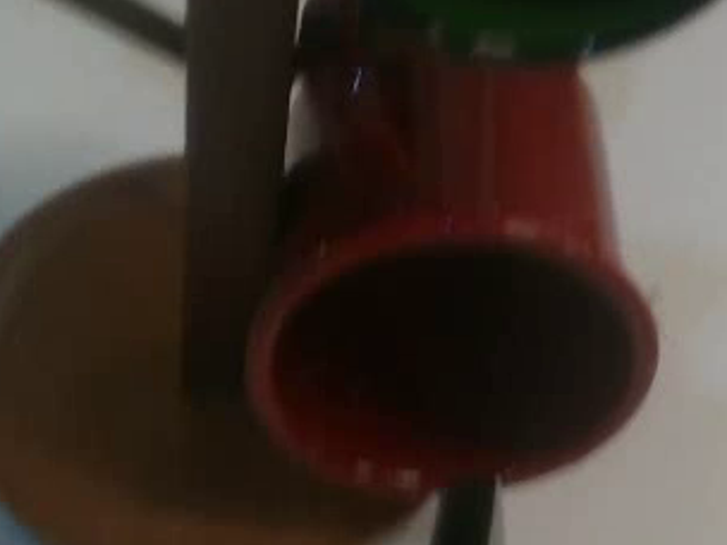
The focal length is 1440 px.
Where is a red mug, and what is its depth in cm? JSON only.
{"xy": [457, 331], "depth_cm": 41.1}
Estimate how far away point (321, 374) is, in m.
0.38
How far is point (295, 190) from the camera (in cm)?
35.1
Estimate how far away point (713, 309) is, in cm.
49.1
